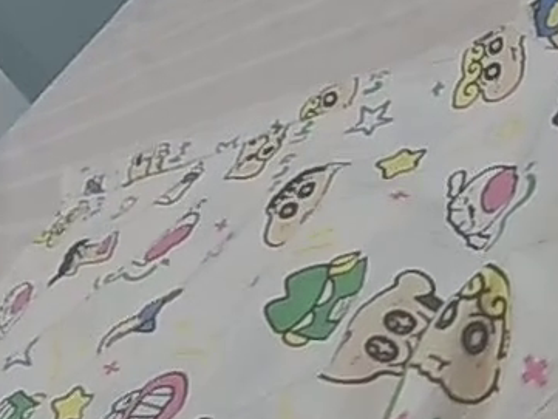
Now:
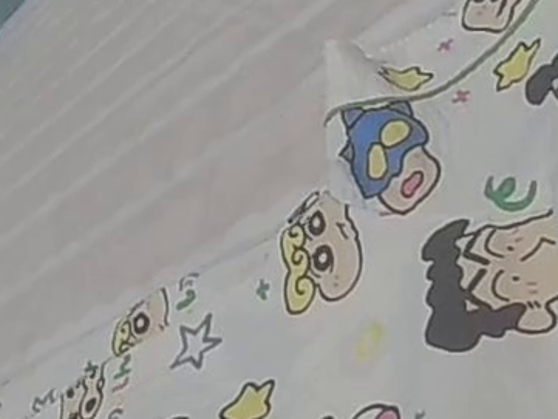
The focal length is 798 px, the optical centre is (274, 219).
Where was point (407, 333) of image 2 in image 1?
[539, 120]
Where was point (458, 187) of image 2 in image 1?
out of view
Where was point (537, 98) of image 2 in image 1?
out of view
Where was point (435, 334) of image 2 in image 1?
out of view
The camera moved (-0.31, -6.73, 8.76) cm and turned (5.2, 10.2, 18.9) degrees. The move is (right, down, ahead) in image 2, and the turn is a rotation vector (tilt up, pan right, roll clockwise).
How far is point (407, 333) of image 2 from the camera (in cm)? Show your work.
Same point in image 1: (539, 120)
Lens distortion: too large to triangulate
Estimated depth ≈ 22.9 cm
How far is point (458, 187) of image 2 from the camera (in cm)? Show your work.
Same point in image 1: out of view, so can't triangulate
Estimated depth ≈ 24.7 cm
